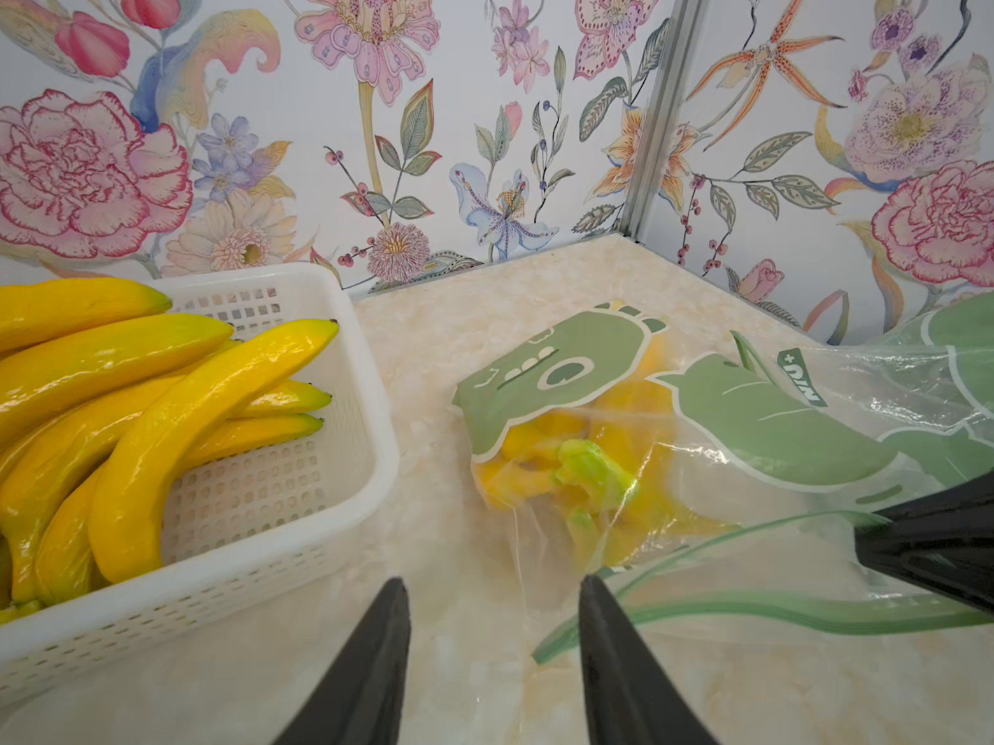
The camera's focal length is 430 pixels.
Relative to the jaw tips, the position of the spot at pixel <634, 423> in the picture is higher.
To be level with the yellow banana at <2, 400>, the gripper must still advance 13.6 cm.
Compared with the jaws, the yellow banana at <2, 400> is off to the left.
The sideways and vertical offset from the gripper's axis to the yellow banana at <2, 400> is 26.8 cm to the left and 3.5 cm down.
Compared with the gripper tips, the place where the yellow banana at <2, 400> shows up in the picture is higher.
